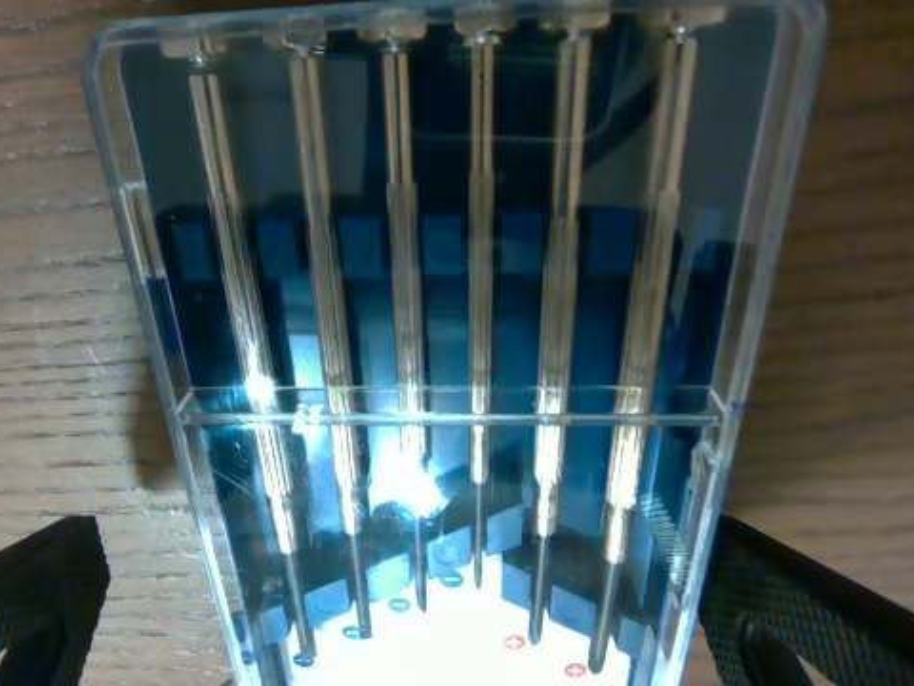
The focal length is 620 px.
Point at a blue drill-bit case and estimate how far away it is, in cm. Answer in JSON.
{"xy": [452, 641], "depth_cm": 10.7}
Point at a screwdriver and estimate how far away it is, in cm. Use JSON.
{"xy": [244, 305], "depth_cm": 8.1}
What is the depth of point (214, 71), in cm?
6.9
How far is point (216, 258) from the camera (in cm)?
7.8
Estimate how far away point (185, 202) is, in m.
0.075
